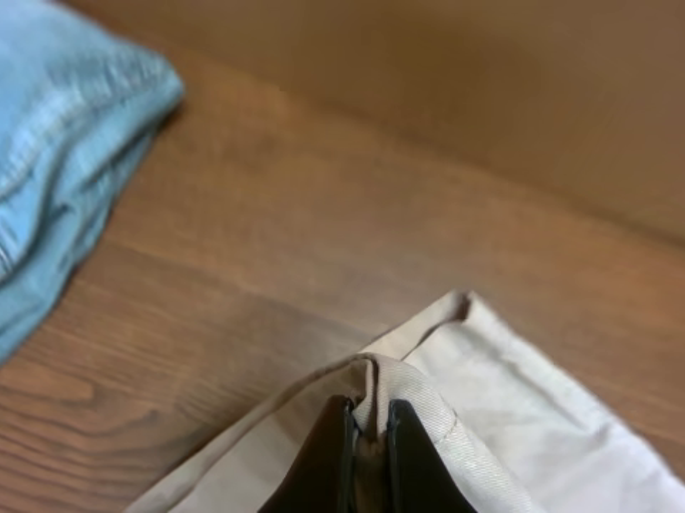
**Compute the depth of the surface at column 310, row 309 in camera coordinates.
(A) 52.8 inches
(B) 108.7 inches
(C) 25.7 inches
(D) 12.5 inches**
D

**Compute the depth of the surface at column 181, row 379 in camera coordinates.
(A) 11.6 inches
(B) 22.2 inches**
A

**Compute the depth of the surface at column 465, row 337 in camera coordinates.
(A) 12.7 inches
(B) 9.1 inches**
A

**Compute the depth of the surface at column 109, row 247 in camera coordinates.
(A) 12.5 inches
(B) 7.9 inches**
A

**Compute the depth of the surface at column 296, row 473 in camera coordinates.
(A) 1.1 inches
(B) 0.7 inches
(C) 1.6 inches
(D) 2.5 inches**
D

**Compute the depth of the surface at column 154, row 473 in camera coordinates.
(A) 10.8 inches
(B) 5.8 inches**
A

